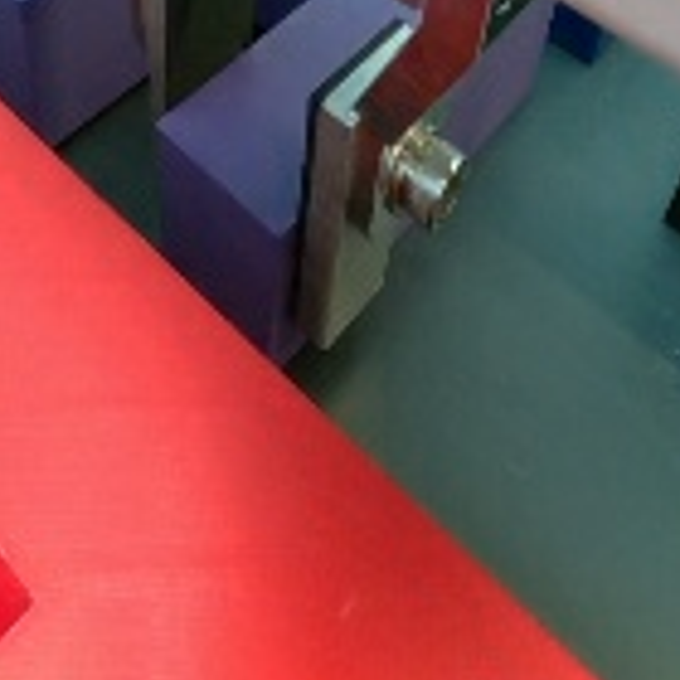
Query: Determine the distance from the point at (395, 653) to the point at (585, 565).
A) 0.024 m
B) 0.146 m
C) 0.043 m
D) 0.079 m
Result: D
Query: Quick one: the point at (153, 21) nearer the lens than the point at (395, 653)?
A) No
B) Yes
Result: A
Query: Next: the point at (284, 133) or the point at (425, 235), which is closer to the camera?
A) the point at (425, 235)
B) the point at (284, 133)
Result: B
